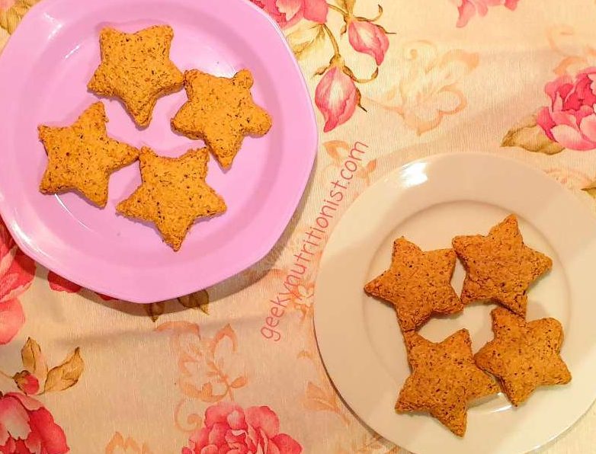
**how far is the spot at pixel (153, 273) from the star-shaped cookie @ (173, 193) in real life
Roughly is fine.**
From the star-shaped cookie @ (173, 193) to the spot at pixel (153, 273) it is 0.05m.

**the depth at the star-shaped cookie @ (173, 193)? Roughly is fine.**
The image puts the star-shaped cookie @ (173, 193) at a depth of 0.55m.

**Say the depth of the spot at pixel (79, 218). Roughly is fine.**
In camera coordinates, the spot at pixel (79, 218) has a depth of 0.57m.

